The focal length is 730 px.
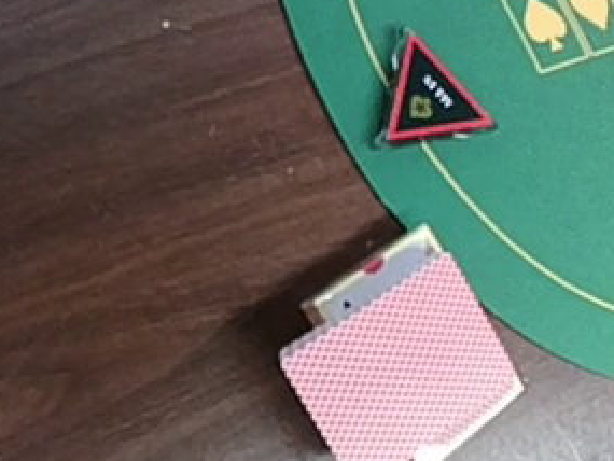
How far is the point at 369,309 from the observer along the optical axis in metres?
0.291

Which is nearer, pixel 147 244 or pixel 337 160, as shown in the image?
pixel 147 244

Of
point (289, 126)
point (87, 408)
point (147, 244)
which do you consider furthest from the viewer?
point (289, 126)

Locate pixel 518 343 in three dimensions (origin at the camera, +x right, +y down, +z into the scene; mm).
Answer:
(106, 55, 350)

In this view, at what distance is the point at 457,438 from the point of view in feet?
1.018

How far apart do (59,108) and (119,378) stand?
0.400ft

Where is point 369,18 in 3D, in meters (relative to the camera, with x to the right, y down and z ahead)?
(0.033, -0.108, 0.360)

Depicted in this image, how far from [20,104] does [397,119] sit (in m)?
0.174

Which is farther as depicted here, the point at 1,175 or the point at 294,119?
the point at 294,119

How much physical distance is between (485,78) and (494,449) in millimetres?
189

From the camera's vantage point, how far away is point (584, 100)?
1.289 ft

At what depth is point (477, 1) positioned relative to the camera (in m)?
0.384

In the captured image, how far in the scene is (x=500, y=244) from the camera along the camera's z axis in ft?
1.168

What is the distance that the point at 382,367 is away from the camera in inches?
11.37

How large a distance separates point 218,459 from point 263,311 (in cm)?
6.8

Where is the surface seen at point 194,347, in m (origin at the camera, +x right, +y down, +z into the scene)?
(-0.047, 0.050, 0.303)

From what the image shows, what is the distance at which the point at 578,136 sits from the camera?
386 mm

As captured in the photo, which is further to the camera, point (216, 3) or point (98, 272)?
point (216, 3)

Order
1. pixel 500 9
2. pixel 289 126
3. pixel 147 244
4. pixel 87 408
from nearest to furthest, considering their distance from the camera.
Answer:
pixel 87 408, pixel 147 244, pixel 289 126, pixel 500 9

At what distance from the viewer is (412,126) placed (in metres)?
0.342

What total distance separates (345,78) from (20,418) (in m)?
0.217

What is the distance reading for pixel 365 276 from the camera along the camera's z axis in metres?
0.312

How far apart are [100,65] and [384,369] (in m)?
0.183
